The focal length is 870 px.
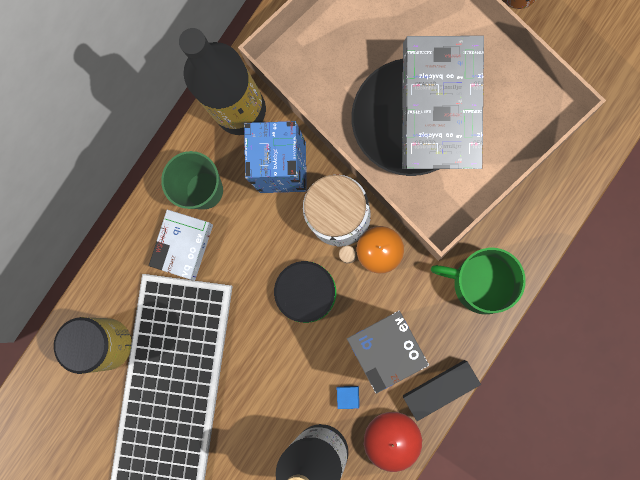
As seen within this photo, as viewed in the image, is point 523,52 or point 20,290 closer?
point 523,52

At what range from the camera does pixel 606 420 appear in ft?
6.470

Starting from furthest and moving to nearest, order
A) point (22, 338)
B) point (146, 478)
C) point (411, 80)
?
1. point (22, 338)
2. point (146, 478)
3. point (411, 80)

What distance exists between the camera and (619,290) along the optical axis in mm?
2000

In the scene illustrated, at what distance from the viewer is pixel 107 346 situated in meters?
1.132

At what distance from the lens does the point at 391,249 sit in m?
1.163

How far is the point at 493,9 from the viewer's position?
1203 mm

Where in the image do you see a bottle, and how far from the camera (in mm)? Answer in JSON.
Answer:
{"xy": [221, 82], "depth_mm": 1047}

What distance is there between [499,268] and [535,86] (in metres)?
0.264

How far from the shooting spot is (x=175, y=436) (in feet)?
3.954

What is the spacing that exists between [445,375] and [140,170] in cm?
121.0

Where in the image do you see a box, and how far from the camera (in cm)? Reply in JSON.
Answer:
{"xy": [387, 352], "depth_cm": 100.3}

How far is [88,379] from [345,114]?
52.9 cm

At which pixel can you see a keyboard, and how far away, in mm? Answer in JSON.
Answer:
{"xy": [172, 380], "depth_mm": 1213}

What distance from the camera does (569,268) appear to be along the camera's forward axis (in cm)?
201.5

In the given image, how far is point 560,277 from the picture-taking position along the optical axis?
2014mm

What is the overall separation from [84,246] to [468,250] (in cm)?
120.2

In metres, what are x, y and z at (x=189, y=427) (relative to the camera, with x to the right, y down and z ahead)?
(-0.181, 0.260, 1.202)

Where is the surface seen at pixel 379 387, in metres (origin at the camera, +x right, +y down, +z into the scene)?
(0.069, 0.170, 0.999)

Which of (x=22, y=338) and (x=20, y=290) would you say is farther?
(x=22, y=338)
